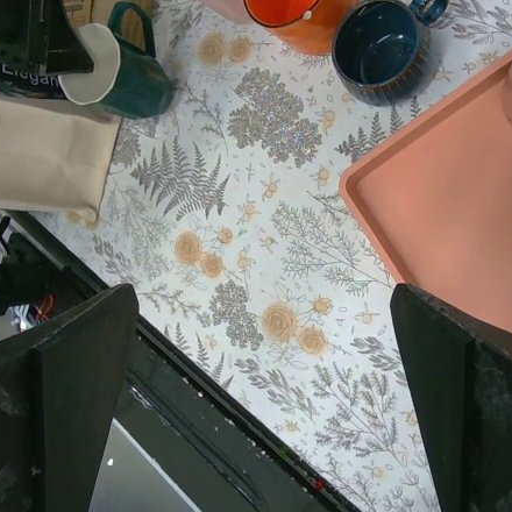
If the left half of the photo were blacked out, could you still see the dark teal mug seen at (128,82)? no
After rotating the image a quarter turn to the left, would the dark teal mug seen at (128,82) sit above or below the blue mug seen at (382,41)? below
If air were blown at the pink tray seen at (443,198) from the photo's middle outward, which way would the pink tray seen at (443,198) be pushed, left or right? right
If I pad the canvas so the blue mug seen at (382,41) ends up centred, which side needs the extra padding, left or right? right
